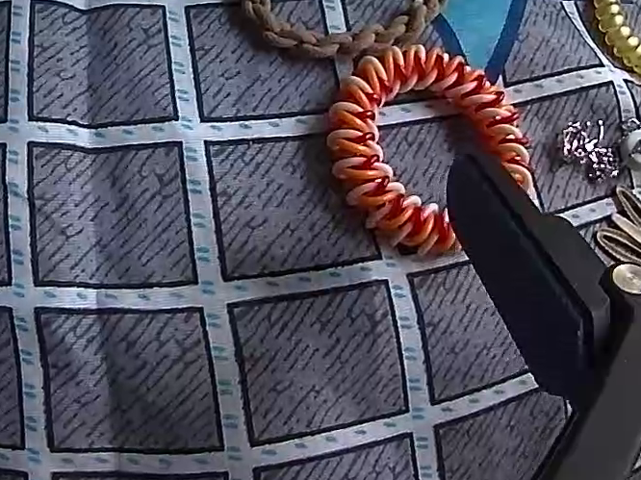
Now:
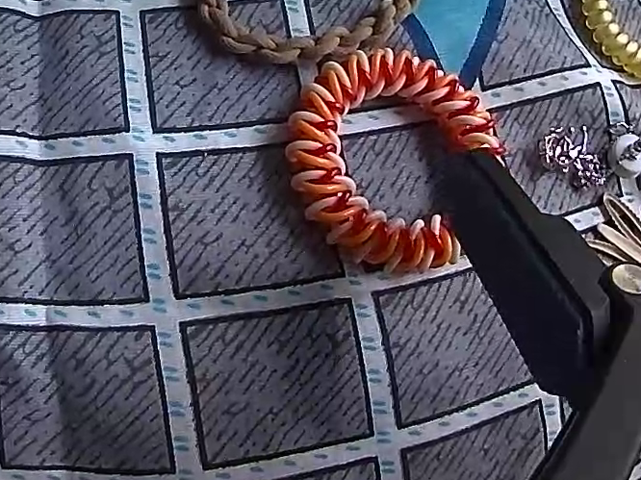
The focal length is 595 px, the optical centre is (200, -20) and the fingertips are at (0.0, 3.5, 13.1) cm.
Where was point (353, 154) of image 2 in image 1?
[388, 144]
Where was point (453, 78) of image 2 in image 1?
[480, 73]
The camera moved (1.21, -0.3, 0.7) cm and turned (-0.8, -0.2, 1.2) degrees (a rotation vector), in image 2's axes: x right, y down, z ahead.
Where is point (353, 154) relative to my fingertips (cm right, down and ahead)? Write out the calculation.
In image 1: (388, 144)
Lens distortion: too large to triangulate
Depth by eye ~ 13.4 cm
Right of the camera ~ 3.6 cm
Down from the camera ~ 4.1 cm
Offset = (right, down, depth) - fingertips = (3.6, 4.1, 13.4) - (0.0, 3.5, 13.1) = (3.6, 0.6, 0.3) cm
Between the fingers? maybe
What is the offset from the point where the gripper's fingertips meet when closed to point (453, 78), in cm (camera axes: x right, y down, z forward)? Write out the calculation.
In image 1: (480, 73)
Lens distortion: too large to triangulate
Depth by eye ~ 13.9 cm
Right of the camera ~ 6.4 cm
Down from the camera ~ 2.5 cm
Offset = (right, down, depth) - fingertips = (6.4, 2.5, 13.9) - (0.0, 3.5, 13.1) = (6.4, -1.0, 0.8) cm
Between the fingers? no
